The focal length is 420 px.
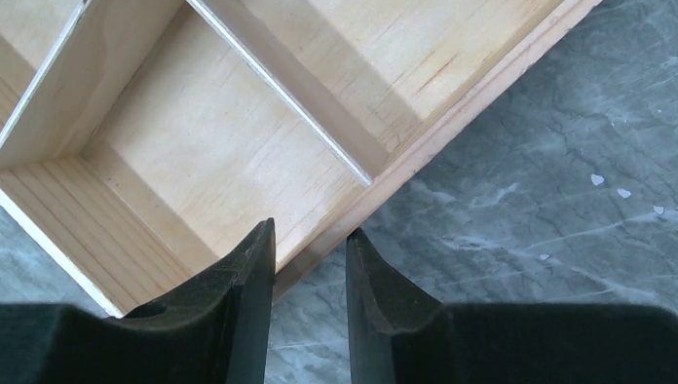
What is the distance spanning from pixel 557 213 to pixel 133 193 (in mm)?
185

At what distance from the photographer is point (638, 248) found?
16.3 cm

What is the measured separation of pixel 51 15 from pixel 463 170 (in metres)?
0.196

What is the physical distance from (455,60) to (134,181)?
0.499 feet

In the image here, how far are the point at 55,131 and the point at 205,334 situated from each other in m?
0.152

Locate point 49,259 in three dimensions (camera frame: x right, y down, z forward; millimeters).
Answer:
(-158, 37, 225)

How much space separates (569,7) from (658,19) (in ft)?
0.211

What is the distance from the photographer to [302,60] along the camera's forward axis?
0.167 m

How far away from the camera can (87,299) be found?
8.92 inches

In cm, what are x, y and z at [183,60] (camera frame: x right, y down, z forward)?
(-6.7, -5.6, 17.8)

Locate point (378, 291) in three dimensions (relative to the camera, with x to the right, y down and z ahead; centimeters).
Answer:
(0.8, 2.0, 8.6)

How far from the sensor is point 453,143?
0.167 meters

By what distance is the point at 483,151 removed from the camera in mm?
166

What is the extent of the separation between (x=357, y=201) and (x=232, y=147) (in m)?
0.079

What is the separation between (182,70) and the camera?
0.179 meters

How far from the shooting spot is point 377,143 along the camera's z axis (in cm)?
16.6

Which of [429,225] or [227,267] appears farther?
[429,225]

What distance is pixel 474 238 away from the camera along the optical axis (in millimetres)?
175

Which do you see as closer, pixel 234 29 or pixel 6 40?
pixel 234 29

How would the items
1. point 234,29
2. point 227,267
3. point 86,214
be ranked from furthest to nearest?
point 86,214 > point 234,29 > point 227,267

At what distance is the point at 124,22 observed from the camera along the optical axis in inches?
5.95

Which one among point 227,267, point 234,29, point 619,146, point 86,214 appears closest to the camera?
point 227,267

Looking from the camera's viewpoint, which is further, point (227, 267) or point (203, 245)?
point (203, 245)
